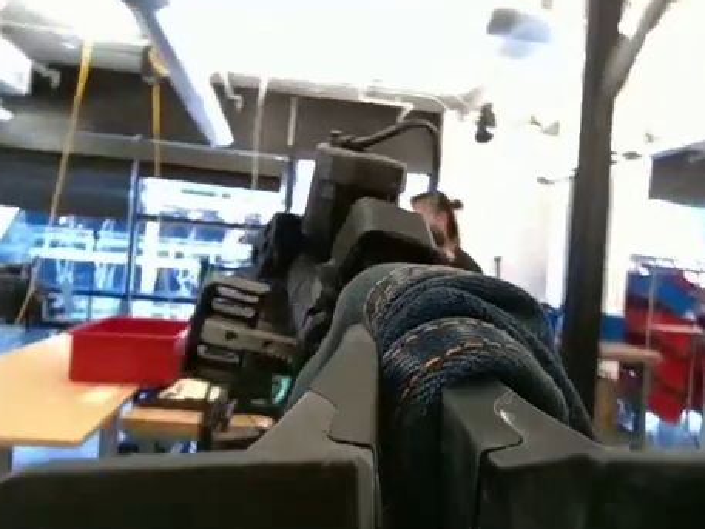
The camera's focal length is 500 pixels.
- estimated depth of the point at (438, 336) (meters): 0.090
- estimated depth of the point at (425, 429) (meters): 0.078
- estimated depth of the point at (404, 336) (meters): 0.095
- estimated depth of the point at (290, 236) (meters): 0.375
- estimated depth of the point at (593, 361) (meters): 0.650
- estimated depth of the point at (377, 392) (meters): 0.074
